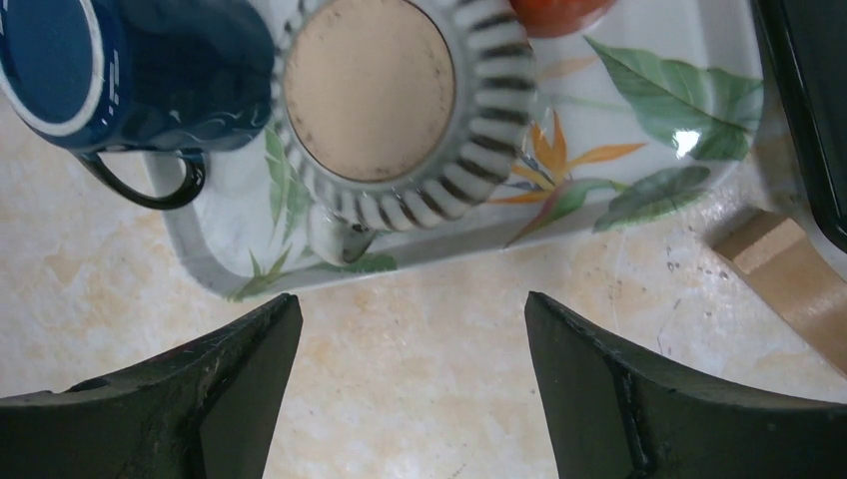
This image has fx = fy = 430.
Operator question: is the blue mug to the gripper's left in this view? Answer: Yes
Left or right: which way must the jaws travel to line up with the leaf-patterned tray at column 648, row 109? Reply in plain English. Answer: Right, no doubt.
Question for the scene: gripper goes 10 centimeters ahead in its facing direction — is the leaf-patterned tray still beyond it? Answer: No
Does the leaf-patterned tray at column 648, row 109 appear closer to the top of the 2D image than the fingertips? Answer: Yes.
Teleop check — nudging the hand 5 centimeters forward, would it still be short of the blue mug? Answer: Yes
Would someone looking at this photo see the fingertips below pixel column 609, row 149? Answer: Yes.
